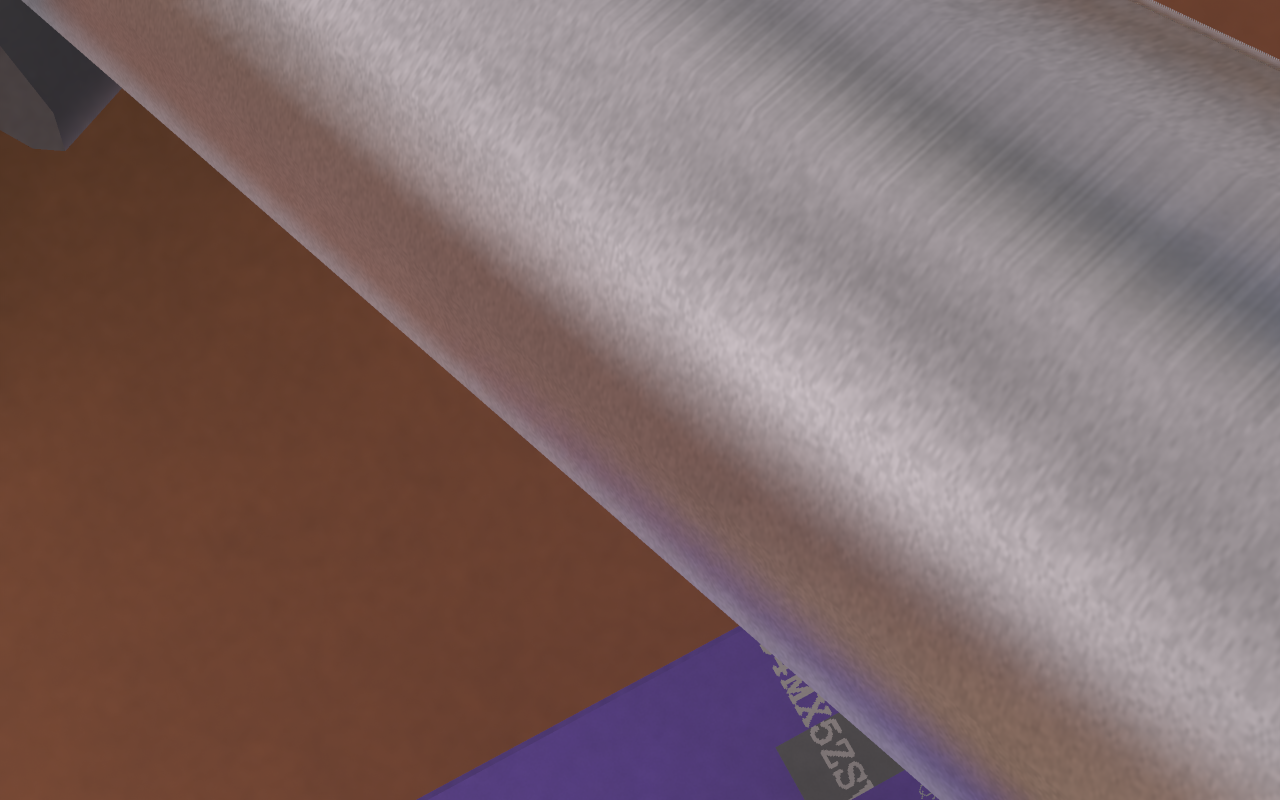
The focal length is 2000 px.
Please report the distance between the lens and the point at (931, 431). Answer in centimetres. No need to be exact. 18 centimeters from the camera.
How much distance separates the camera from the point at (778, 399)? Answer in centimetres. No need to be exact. The camera is 19 centimeters from the point at (778, 399).
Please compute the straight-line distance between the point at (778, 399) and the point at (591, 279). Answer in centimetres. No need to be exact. My estimate is 3 centimeters.
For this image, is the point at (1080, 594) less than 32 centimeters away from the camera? Yes
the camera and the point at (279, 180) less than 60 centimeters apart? Yes
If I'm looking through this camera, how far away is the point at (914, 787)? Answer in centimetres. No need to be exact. Roughly 61 centimeters.
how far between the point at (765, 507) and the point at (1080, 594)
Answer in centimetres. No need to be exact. approx 4 centimeters
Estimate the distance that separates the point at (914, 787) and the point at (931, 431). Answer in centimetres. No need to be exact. I get 45 centimeters.
